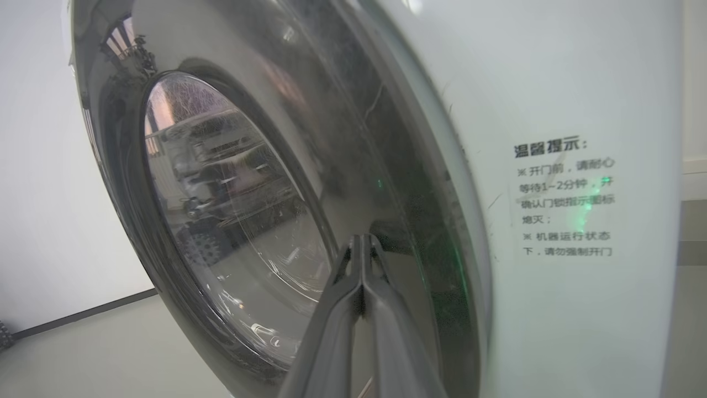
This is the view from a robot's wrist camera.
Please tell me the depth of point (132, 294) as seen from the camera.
about 111.1 cm

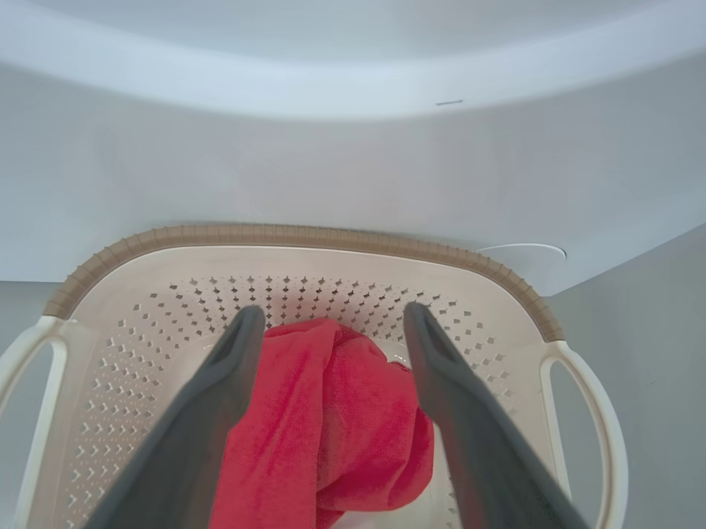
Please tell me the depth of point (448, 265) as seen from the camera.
about 22.7 cm

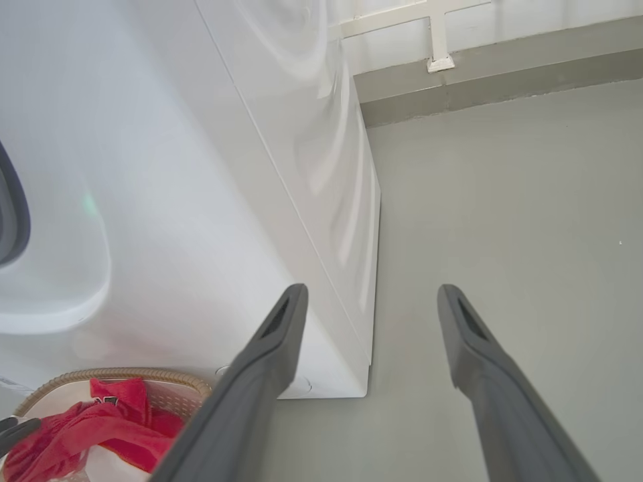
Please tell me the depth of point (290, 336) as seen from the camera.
about 8.4 cm

